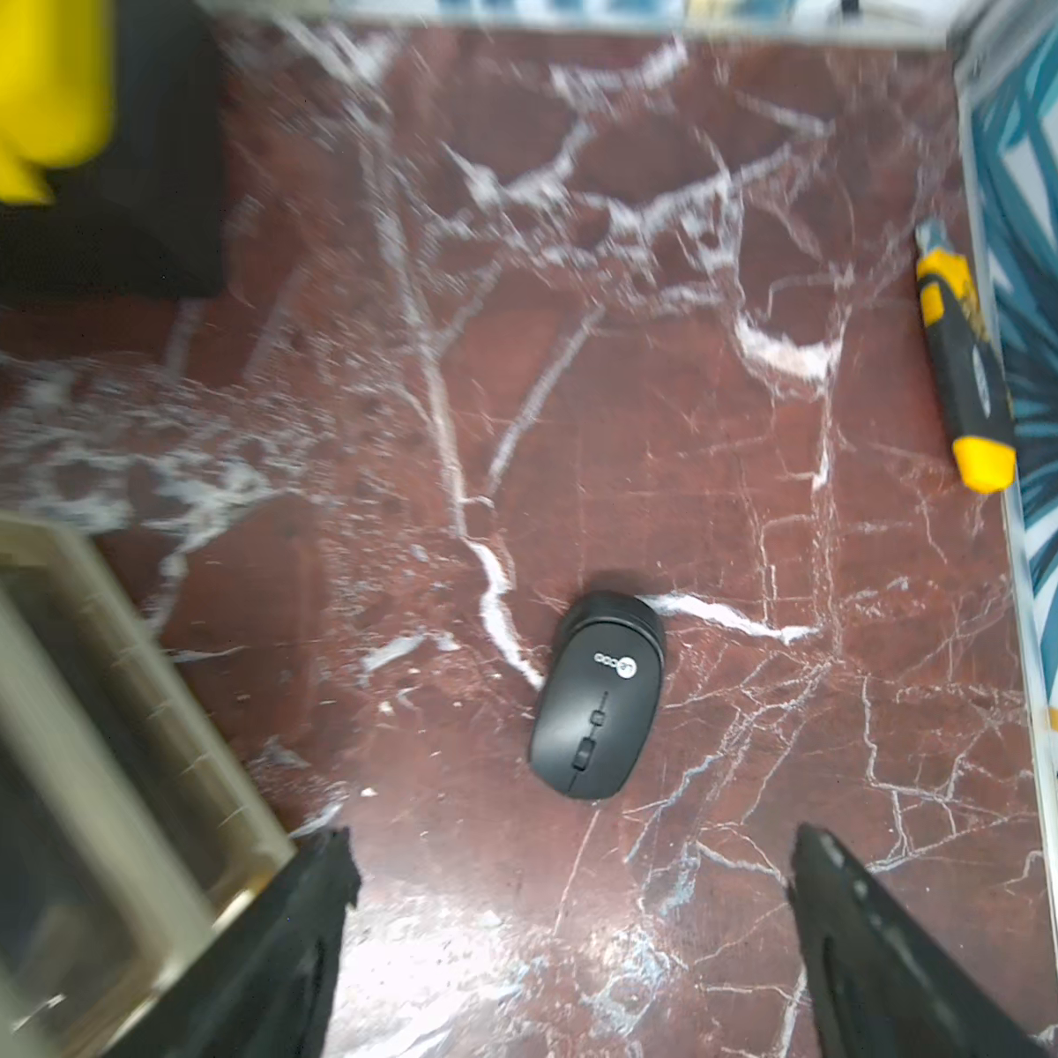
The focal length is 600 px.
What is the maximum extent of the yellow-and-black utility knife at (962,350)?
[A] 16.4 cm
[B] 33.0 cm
[A]
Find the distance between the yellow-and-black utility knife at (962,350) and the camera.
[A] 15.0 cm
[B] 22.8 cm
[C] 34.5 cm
[C]
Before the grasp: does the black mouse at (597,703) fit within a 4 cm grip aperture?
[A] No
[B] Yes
[A]
